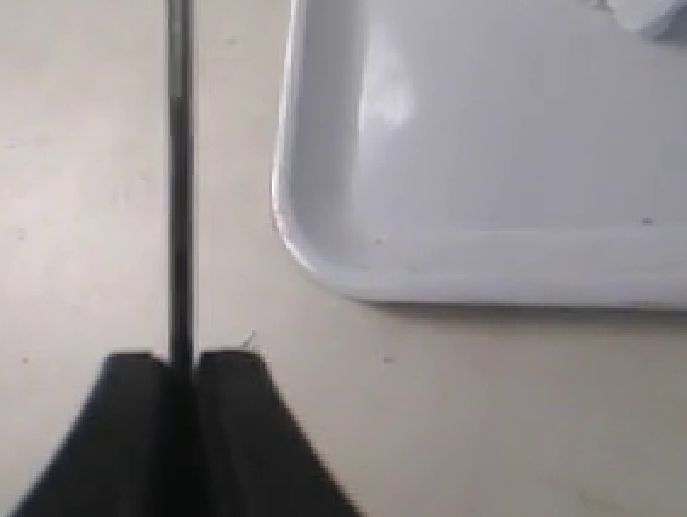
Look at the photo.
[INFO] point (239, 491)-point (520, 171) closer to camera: point (239, 491)
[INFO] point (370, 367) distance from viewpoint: 297 mm
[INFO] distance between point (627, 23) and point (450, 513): 117 mm
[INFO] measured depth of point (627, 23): 276 mm
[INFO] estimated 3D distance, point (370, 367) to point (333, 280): 22 mm
